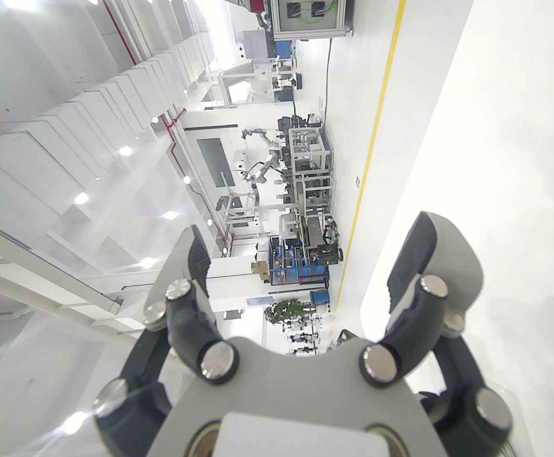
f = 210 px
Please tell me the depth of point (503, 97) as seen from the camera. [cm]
17.9 cm.
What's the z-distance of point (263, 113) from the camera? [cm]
767.9 cm.
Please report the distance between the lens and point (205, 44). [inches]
303.9 in.
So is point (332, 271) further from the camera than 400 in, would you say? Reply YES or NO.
NO.
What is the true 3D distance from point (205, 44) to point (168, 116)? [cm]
304.4 cm.
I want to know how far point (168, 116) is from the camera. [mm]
8003 mm.
